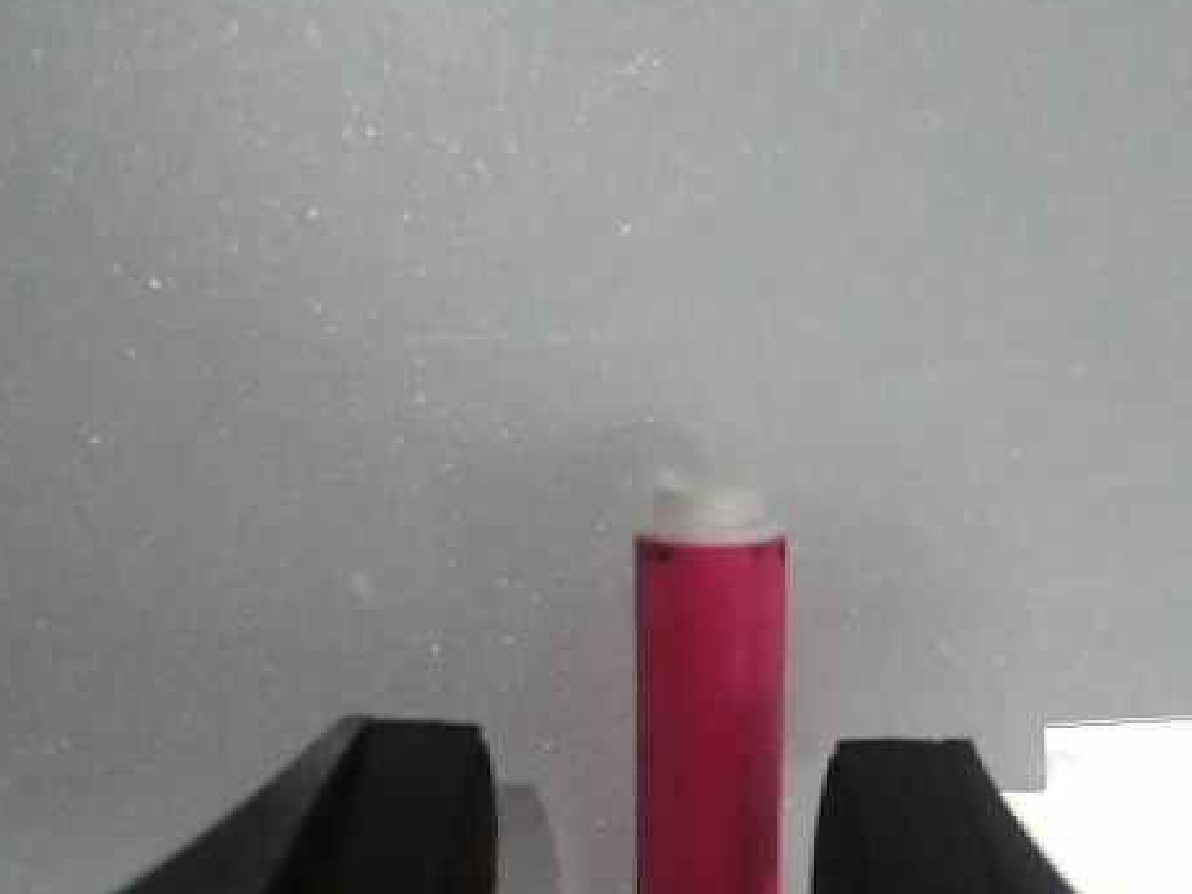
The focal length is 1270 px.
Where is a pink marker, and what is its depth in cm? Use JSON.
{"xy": [711, 550], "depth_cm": 12.4}
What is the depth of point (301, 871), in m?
0.09
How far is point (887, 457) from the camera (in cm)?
13.9
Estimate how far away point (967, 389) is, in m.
0.14
